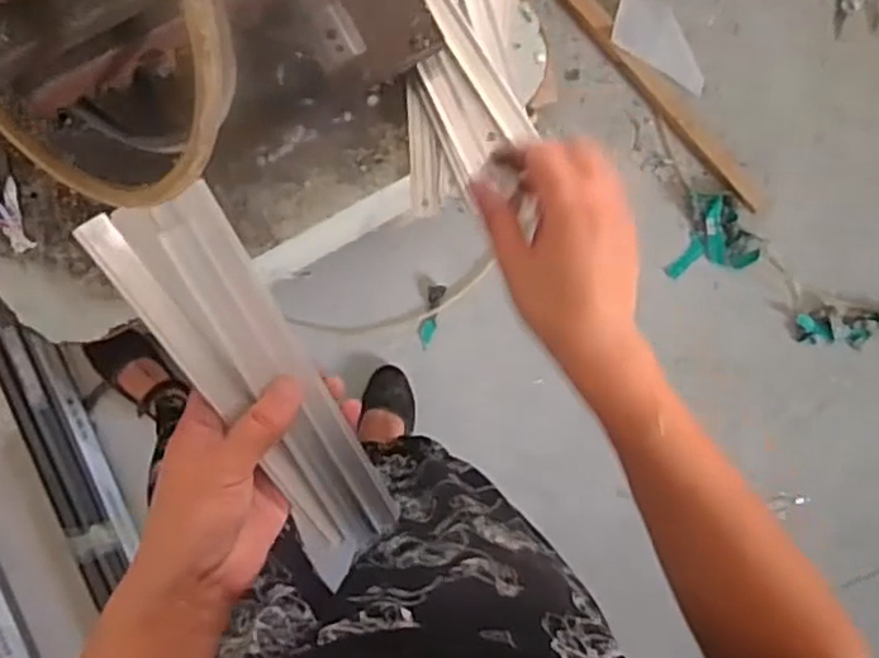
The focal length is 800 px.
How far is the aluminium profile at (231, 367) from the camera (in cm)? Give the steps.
Endpoints: (124, 208), (366, 547)
Real size ~ 22.9 cm
Apparent size = sqrt((366 - 124)**2 + (547 - 208)**2) = 417 px
Distance = focal length * real size / apparent size = 800 * 22.9 / 417 = 43.9 cm
